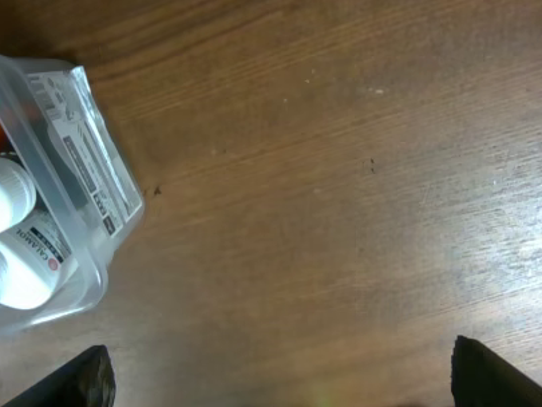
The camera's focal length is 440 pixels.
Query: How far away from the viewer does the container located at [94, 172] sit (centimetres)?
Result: 23.3 cm
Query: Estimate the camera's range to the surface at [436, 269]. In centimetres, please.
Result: 29.7 cm
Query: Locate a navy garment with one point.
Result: not in view
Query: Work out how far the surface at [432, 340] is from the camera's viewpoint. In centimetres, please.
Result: 31.6 cm
